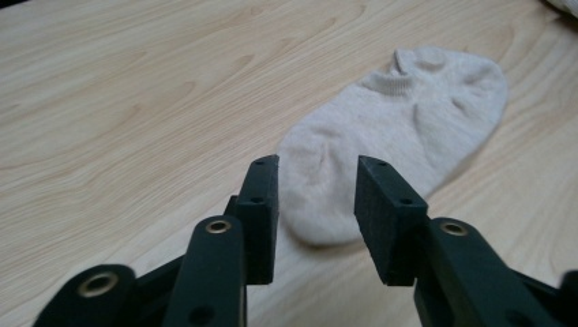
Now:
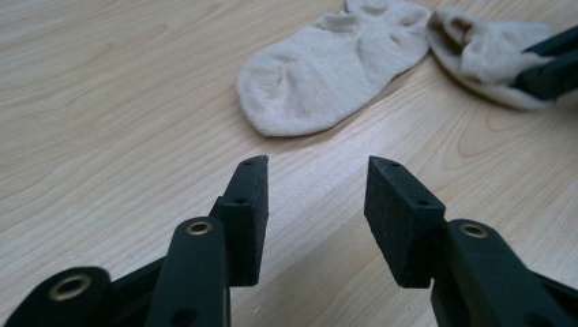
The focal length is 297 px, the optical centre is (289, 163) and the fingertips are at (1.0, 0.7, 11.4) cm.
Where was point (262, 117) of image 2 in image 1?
[302, 216]
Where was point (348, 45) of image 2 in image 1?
[401, 113]
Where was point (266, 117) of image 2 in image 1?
[307, 215]
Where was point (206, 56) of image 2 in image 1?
[238, 123]
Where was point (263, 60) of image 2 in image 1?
[303, 136]
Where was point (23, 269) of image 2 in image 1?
out of view
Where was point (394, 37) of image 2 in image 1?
[457, 102]
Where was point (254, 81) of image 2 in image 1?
[292, 163]
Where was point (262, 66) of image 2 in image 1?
[302, 145]
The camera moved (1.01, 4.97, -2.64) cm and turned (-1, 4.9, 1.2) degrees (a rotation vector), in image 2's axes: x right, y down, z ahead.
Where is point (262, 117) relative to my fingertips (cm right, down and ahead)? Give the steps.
Match in image 1: (302, 216)
Lens distortion: small
Without the rotation = (302, 216) rotated by (1, -4.9, -1.2) degrees = (278, 211)
Shift in y = 211 - 117 = 94 px
Pixels from centre = 211 - 163 = 48 px
Depth = (focal length · move down - pixels from centre · move ahead) / shift = (297 · 4.97 - 48 · (-2.64)) / 94 = (1476.09 - (-126.72)) / 94 = 1602.81 / 94 = 17.1 cm
Right of the camera = (x - centre x) · depth / focal length = (262 - 289) · 17.1 / 297 = -1.6 cm
Down from the camera = (y - centre y) · depth / focal length = (117 - 163) · 17.1 / 297 = -2.6 cm
From the fingertips = (right, down, depth) - fingertips = (-1.6, -2.6, 17.1) - (1.0, 0.7, 11.4) = (-2.6, -3.3, 5.7) cm
Is that point where the fingertips would close? no
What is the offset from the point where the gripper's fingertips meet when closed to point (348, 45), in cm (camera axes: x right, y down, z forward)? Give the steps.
Match in image 1: (401, 113)
Lens distortion: small
Without the rotation = (401, 113) rotated by (1, -4.9, -1.2) degrees = (372, 107)
Shift in y = 107 - 45 = 62 px
Pixels from centre = 107 - 163 = -56 px
Depth = (focal length · move down - pixels from centre · move ahead) / shift = (297 · 4.97 - (-56) · (-2.64)) / 62 = (1476.09 - 147.84) / 62 = 1328.25 / 62 = 21.4 cm
Right of the camera = (x - centre x) · depth / focal length = (348 - 289) · 21.4 / 297 = 4.3 cm
Down from the camera = (y - centre y) · depth / focal length = (45 - 163) · 21.4 / 297 = -8.5 cm
From the fingertips = (right, down, depth) - fingertips = (4.3, -8.5, 21.4) - (1.0, 0.7, 11.4) = (3.3, -9.2, 10.0) cm
Is that point where the fingertips would close? no
